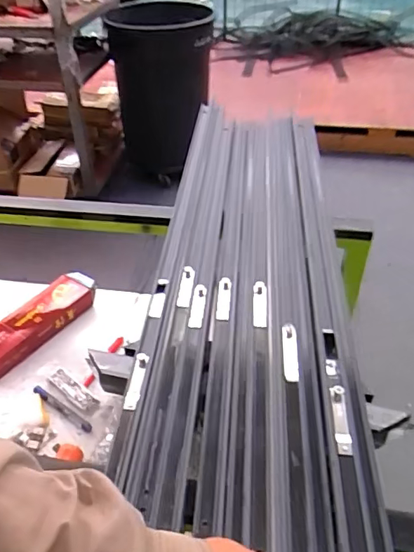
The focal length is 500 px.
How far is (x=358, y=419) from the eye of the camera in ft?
1.795

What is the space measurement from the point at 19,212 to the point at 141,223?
25.7 centimetres

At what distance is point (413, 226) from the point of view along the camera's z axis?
2275 mm

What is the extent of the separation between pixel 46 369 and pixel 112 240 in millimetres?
1744

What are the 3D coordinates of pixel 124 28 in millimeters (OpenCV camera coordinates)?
(-365, -1087, 2192)

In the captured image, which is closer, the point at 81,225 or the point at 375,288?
the point at 81,225

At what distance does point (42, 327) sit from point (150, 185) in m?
1.744

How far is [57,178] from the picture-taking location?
2356 millimetres

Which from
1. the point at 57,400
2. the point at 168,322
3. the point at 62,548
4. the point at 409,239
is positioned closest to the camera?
the point at 62,548

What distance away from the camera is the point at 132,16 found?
2.179 metres

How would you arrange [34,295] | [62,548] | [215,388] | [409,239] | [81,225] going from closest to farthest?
1. [62,548]
2. [215,388]
3. [81,225]
4. [34,295]
5. [409,239]

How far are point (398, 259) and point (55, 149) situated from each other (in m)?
1.737

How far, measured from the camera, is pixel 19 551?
0.958 ft

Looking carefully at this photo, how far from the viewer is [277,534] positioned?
465mm

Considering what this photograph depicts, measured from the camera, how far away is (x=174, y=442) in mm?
537

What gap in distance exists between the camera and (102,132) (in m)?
2.695

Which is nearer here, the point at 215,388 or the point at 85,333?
the point at 215,388

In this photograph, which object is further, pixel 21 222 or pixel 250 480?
pixel 21 222

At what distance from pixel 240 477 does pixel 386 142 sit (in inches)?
99.74

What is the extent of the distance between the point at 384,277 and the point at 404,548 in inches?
65.20

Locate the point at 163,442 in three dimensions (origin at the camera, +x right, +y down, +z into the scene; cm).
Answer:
(-4.7, 18.2, 53.1)

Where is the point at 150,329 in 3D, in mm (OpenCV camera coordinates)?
(-80, 76, 693)

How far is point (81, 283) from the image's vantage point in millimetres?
1081
